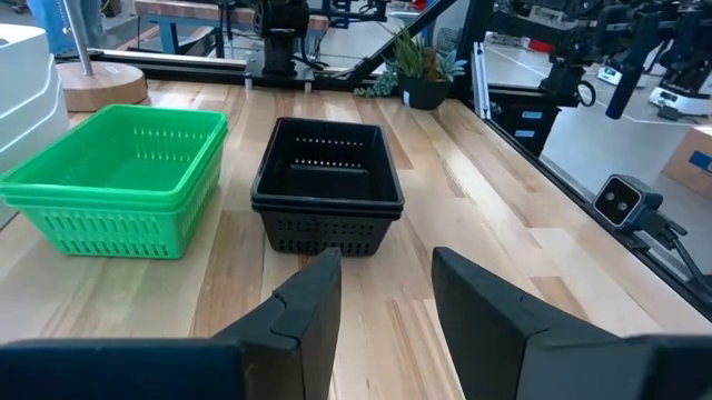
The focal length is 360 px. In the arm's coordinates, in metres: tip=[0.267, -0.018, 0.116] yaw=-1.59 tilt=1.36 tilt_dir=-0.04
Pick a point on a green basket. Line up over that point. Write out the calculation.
Green basket: at (112, 190)
Spot straight below the gripper: below the picture
Gap right in the picture: about -0.170 m
Gap up in the picture: about 0.126 m
Picture right, in the arm's axes = (cos(yaw), sin(yaw)) = (cos(-1.59), sin(-1.59)) = (-0.019, -1.000)
Picture up, in the arm's axes = (-sin(yaw), cos(yaw)) = (1.000, -0.019)
Move = gap right * picture right + gap up * picture up = -0.170 * (-0.019, -1.000) + 0.126 * (1.000, -0.019) = (0.129, 0.168) m
Goal = tip + move = (0.267, -0.018) + (0.129, 0.168) = (0.396, 0.150) m
Length of the move = sqrt(0.129^2 + 0.168^2) = 0.212 m
Lined up already (within 0.02 m)? 0.212 >= 0.02, so no
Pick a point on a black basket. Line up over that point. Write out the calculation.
Black basket: at (305, 205)
Spot straight below the gripper: below the picture
Gap right in the picture: about -0.043 m
Gap up in the picture: about 0.150 m
Picture right, in the arm's axes = (cos(yaw), sin(yaw)) = (cos(-1.59), sin(-1.59)) = (-0.019, -1.000)
Picture up, in the arm's axes = (-sin(yaw), cos(yaw)) = (1.000, -0.019)
Move = gap right * picture right + gap up * picture up = -0.043 * (-0.019, -1.000) + 0.150 * (1.000, -0.019) = (0.151, 0.040) m
Goal = tip + move = (0.267, -0.018) + (0.151, 0.040) = (0.418, 0.022) m
Length of the move = sqrt(0.151^2 + 0.040^2) = 0.156 m
Lined up already (within 0.02 m)? 0.156 >= 0.02, so no
